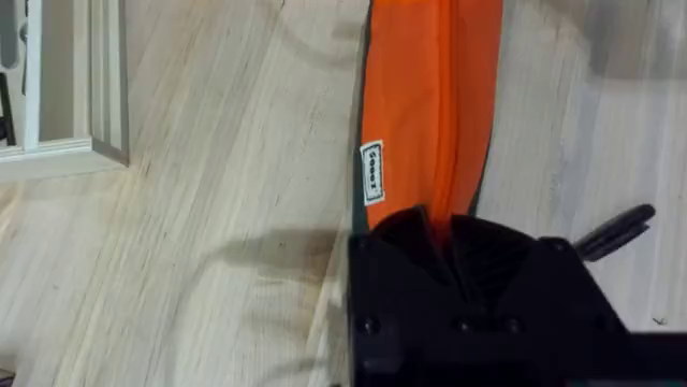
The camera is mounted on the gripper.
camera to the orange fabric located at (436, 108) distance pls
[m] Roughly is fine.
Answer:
It's roughly 0.17 metres from the lens.
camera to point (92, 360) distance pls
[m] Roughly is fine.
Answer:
It's roughly 0.26 metres from the lens.
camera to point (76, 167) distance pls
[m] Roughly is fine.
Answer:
It's roughly 0.27 metres from the lens.
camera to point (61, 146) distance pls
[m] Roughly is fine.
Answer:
It's roughly 0.25 metres from the lens.
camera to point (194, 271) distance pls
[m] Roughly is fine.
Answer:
It's roughly 0.27 metres from the lens.
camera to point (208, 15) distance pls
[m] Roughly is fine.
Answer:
It's roughly 0.31 metres from the lens.
